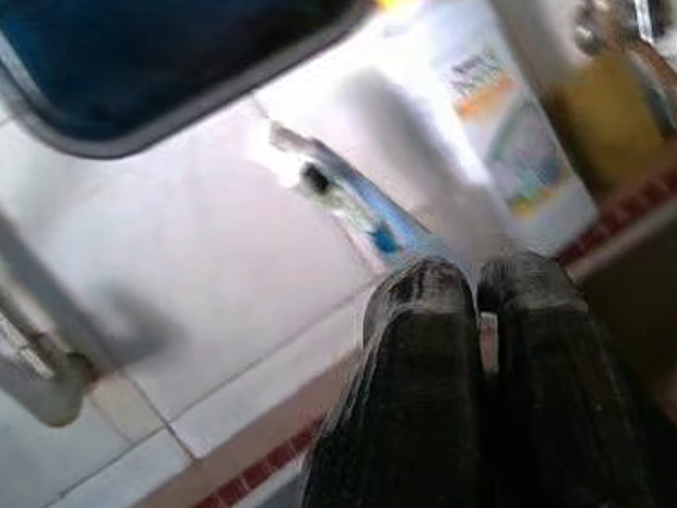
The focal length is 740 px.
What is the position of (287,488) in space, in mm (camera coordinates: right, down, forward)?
(-31, 152, 479)

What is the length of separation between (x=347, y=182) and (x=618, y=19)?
0.255 m

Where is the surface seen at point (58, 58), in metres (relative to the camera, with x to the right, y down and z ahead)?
(-0.170, -0.120, 0.462)

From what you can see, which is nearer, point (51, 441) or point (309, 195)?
point (309, 195)

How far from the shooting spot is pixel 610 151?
0.541m

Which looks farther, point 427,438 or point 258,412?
point 258,412

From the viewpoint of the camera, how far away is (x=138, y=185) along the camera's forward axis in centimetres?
52.7

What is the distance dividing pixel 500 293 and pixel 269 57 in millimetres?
438

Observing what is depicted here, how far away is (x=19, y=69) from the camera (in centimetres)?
46.2

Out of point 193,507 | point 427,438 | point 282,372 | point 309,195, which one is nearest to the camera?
point 427,438

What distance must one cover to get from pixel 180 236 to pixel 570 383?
491 mm

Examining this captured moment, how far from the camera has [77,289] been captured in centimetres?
53.2

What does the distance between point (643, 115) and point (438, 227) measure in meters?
0.211

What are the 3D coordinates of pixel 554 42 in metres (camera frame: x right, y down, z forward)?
(0.171, -0.166, 0.553)

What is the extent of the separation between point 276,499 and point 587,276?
0.253 m

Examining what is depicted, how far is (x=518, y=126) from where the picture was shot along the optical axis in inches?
19.04

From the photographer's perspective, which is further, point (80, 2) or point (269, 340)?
point (269, 340)

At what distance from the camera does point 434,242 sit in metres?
0.456

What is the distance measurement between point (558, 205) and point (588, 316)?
1.448 feet

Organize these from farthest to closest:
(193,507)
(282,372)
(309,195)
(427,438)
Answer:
(282,372)
(193,507)
(309,195)
(427,438)

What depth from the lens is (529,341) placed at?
72 millimetres

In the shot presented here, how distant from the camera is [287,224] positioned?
0.548 m

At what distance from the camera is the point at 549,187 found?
494mm
